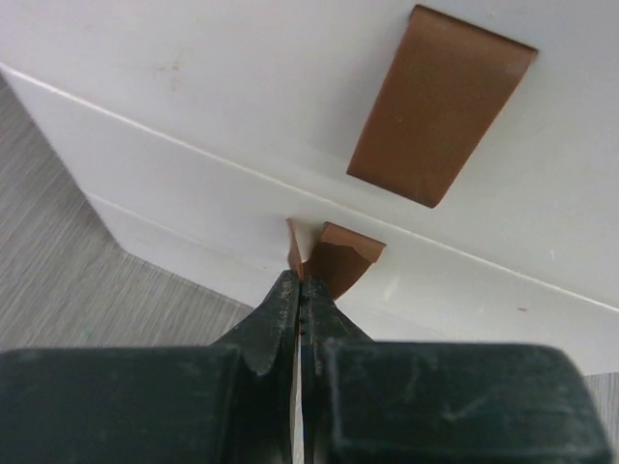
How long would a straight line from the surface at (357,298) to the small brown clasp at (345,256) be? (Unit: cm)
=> 5 centimeters or so.
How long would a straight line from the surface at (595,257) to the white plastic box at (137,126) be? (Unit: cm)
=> 13 centimeters or so.
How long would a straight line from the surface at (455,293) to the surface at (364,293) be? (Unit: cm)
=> 4 centimeters or so.
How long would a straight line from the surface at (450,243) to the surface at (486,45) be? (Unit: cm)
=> 7 centimeters or so.
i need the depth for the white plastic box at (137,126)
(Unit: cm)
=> Its depth is about 12 centimeters.
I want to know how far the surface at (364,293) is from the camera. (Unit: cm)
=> The surface at (364,293) sits about 17 centimeters away.
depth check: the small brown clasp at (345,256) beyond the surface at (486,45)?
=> yes
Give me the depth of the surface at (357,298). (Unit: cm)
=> 18 centimeters.
